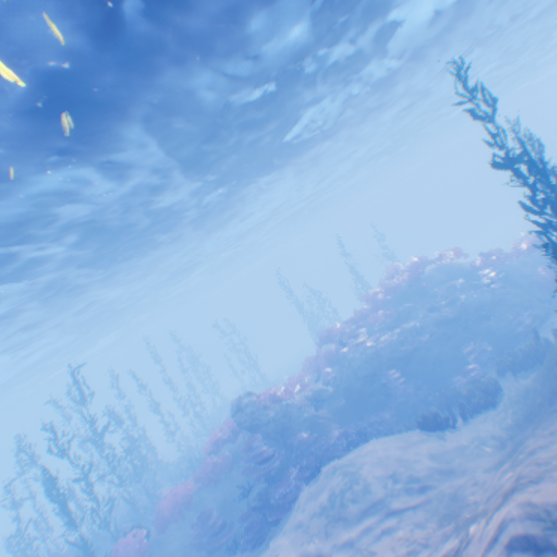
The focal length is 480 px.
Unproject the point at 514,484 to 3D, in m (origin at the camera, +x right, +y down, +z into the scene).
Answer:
(3.31, 2.86, 6.91)

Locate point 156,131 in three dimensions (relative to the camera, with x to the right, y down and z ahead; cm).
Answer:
(-382, -466, 1475)

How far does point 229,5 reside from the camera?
10752mm

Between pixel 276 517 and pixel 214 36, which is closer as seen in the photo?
pixel 214 36

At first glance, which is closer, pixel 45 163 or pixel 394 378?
pixel 45 163

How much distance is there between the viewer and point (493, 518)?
20.9 feet

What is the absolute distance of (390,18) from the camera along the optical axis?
16212 mm

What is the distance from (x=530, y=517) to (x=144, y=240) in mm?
23394

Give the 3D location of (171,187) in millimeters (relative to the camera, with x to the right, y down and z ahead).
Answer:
(-4623, -3982, 20522)

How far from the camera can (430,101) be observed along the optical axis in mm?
32767

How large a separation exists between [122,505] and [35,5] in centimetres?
2714

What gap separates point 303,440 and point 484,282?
35.5ft

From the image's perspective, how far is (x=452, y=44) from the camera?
907 inches

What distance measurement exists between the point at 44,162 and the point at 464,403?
50.3 feet

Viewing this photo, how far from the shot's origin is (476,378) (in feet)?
53.2

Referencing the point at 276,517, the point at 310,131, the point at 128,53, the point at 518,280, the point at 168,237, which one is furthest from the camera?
the point at 168,237

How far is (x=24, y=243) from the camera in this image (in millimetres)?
17553

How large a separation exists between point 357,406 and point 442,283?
25.2 ft

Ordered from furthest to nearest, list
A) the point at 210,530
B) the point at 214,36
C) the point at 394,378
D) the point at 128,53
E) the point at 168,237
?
the point at 168,237
the point at 394,378
the point at 210,530
the point at 214,36
the point at 128,53

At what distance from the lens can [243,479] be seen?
733 inches

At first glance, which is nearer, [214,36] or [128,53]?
[128,53]

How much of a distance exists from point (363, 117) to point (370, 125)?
117 inches

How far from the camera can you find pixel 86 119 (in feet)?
39.5
